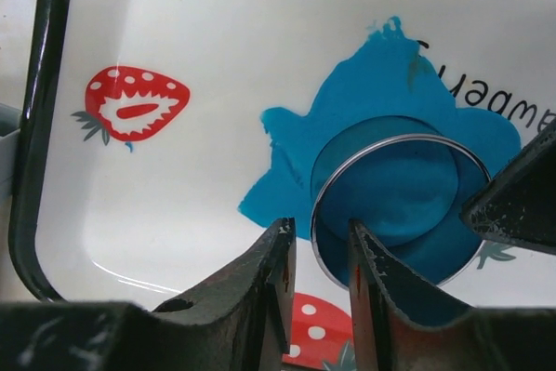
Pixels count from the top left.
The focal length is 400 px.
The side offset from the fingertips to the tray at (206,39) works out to 4 centimetres to the left.
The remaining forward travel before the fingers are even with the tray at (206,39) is 6 centimetres.
